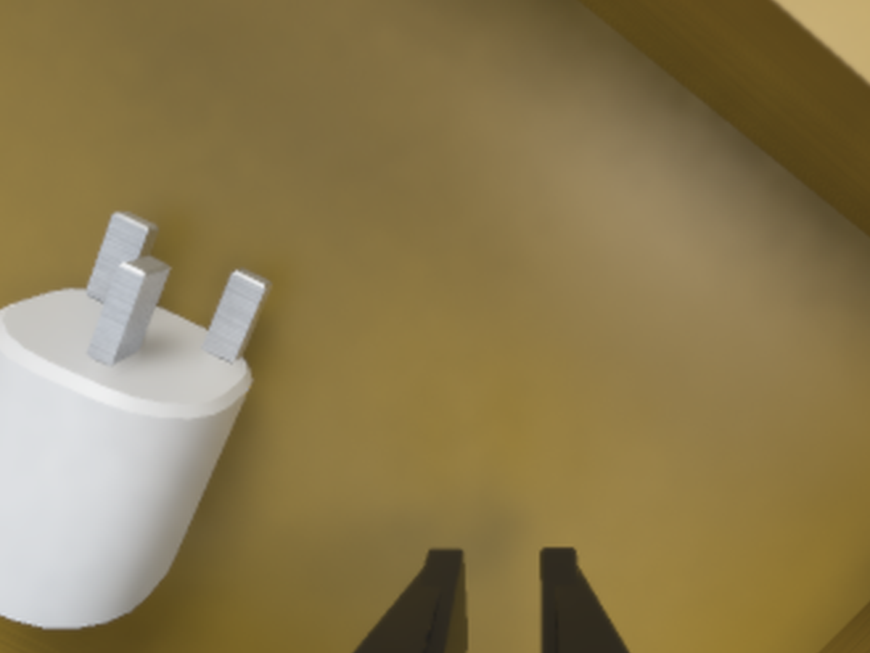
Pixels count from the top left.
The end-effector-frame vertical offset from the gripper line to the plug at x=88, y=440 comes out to 4 centimeters up.
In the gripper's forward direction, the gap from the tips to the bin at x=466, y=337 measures 3 centimeters.
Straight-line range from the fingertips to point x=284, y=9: 11 centimeters.
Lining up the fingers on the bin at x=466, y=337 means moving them 1 centimeter left and 4 centimeters up.
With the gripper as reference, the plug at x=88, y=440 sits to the left.
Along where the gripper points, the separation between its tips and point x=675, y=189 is 3 centimeters.
